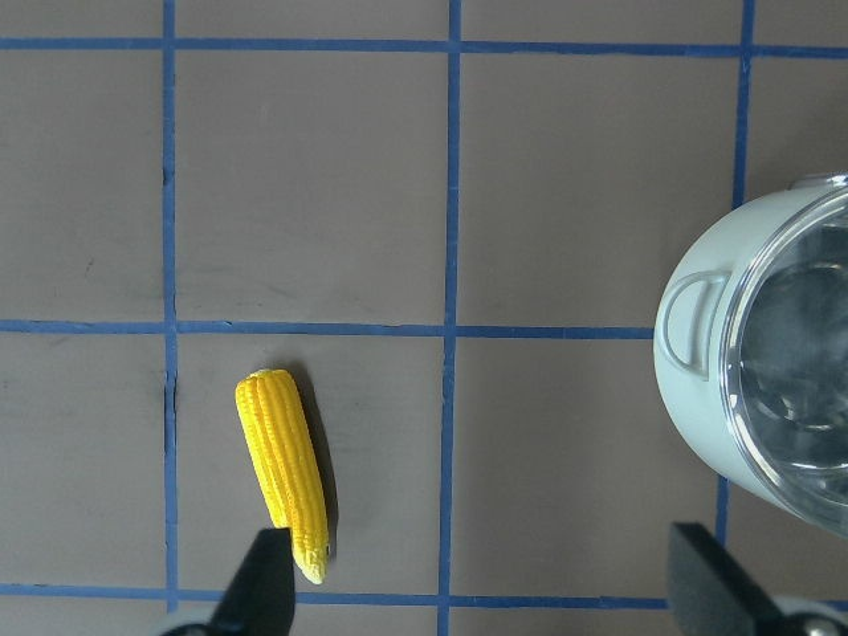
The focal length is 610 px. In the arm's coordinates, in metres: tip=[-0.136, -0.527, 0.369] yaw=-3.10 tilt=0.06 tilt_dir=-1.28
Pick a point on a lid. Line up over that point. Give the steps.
Lid: at (785, 337)
Going straight down, the gripper lands at: (449, 367)
Error right in the picture ≈ 0.267 m
Error up in the picture ≈ 0.025 m
Picture right, in the arm's axes = (cos(yaw), sin(yaw)) = (cos(-3.10), sin(-3.10)) = (-0.999, -0.042)
Picture up, in the arm's axes = (-sin(yaw), cos(yaw)) = (0.042, -0.999)
Move = error right × picture right + error up × picture up = 0.267 × (-0.999, -0.042) + 0.025 × (0.042, -0.999) = (-0.266, -0.036) m
New position = tip + move = (-0.136, -0.527) + (-0.266, -0.036) = (-0.402, -0.563) m
Length of the move = √((-0.266)² + (-0.036)²) = 0.268 m
Lined up already (within 0.02 m)? 0.268 ≥ 0.02, so no
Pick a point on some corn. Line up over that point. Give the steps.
Corn: at (269, 404)
Going straight down, the gripper lands at: (449, 367)
Error right in the picture ≈ -0.143 m
Error up in the picture ≈ -0.023 m
Picture right, in the arm's axes = (cos(yaw), sin(yaw)) = (cos(-3.10), sin(-3.10)) = (-0.999, -0.042)
Picture up, in the arm's axes = (-sin(yaw), cos(yaw)) = (0.042, -0.999)
Move = error right × picture right + error up × picture up = -0.143 × (-0.999, -0.042) + (-0.023) × (0.042, -0.999) = (0.142, 0.029) m
New position = tip + move = (-0.136, -0.527) + (0.142, 0.029) = (0.006, -0.498) m
Length of the move = √(0.142² + 0.029²) = 0.145 m
Lined up already (within 0.02 m)? 0.145 ≥ 0.02, so no
